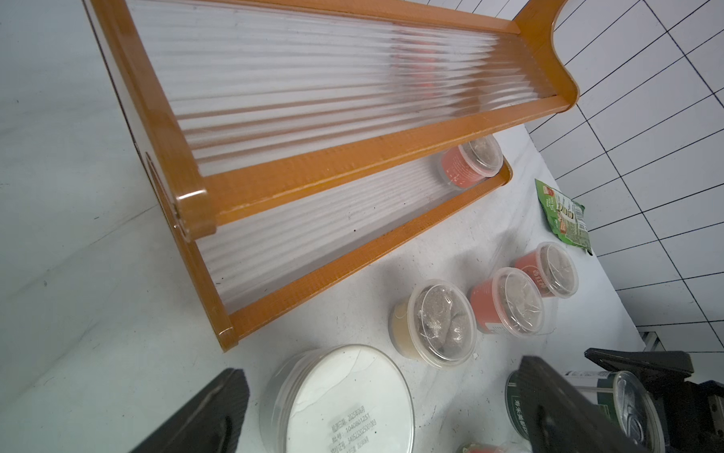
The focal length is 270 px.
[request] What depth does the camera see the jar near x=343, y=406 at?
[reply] ~0.162 m
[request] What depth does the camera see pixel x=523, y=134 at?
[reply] ~0.636 m
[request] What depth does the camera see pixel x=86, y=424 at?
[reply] ~0.182 m
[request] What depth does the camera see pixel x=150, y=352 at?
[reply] ~0.207 m
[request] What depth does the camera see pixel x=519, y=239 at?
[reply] ~0.477 m
